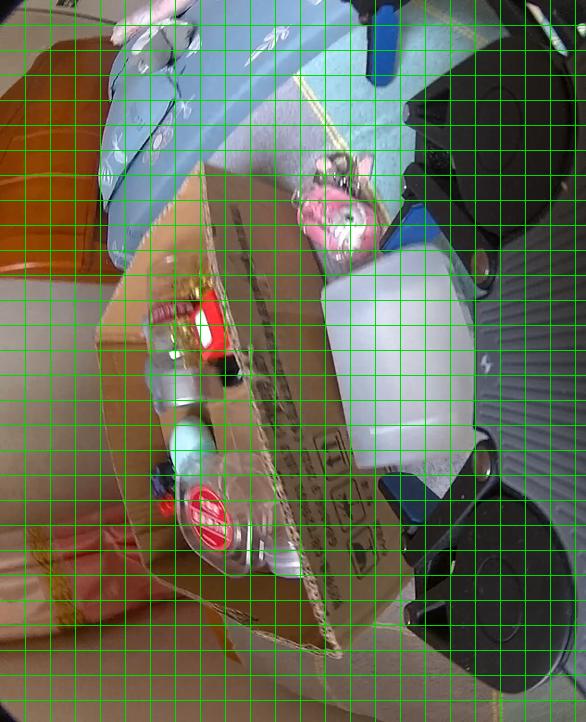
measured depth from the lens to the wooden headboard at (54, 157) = 74.2 centimeters
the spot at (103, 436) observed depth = 86.9 centimeters
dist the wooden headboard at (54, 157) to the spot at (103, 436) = 96.6 centimeters
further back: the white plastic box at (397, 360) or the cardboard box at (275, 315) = the cardboard box
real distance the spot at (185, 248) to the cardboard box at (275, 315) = 12.3 centimeters
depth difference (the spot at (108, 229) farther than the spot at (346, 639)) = 72.1 centimeters
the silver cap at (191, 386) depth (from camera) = 18.2 centimeters
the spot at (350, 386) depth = 14.1 centimeters
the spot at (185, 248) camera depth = 22.4 centimeters
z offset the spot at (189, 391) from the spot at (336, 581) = 6.8 centimeters
